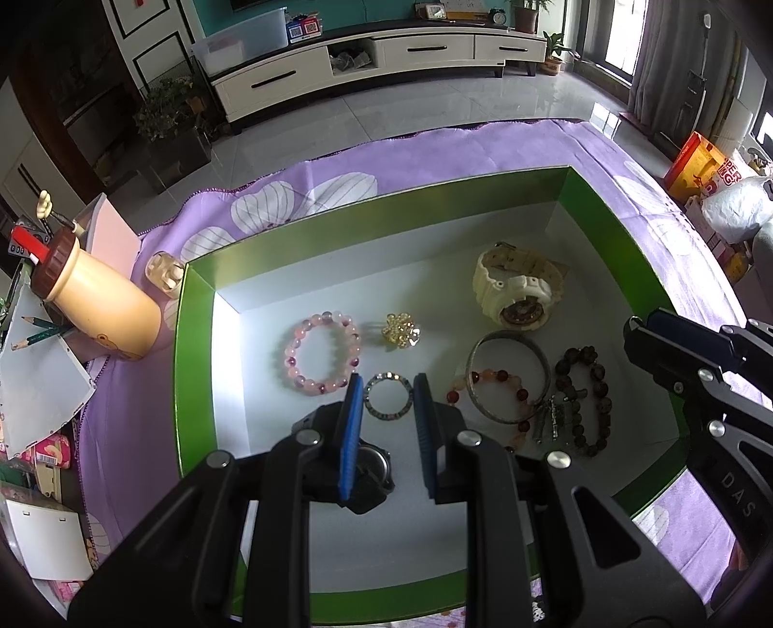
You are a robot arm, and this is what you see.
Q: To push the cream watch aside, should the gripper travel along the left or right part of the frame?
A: Right
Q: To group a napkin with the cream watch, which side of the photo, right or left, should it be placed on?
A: Right
